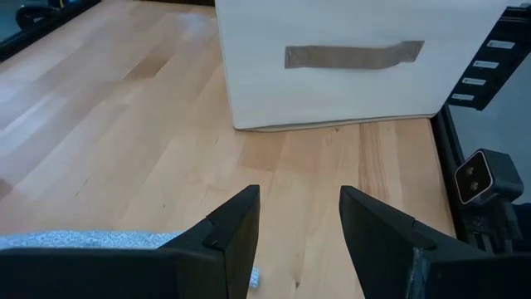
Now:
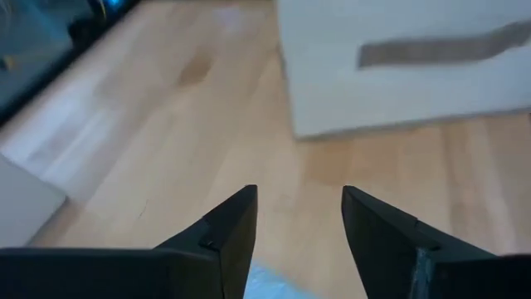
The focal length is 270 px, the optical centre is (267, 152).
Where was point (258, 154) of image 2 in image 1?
[199, 143]
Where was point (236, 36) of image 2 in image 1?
[191, 41]
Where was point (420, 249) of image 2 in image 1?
on the gripper
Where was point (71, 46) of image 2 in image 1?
[18, 36]
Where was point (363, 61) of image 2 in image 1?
[290, 61]
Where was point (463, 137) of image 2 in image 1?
[376, 134]
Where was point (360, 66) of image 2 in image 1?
[287, 66]
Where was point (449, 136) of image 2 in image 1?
[365, 133]
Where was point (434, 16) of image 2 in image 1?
[342, 27]
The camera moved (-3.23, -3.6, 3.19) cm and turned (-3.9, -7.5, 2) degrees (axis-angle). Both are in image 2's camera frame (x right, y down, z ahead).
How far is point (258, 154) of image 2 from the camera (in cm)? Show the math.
In image 1: (199, 143)
Lens distortion: small
Corrected for the turn = (199, 143) rotated by (3.9, 7.5, -2) degrees = (235, 127)
Shift in y = 127 - 154 = -27 px
Pixels from centre = 127 - 152 = -25 px
Depth = (focal length · move down - pixels from centre · move ahead) / shift = (270 · (-3.6) - (-25) · 3.19) / (-27) = (-972 - (-79.75)) / (-27) = -892.25 / (-27) = 33.0 cm
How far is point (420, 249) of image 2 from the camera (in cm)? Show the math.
In image 1: it moves with the camera, so can't triangulate
Estimated depth ≈ 5.8 cm
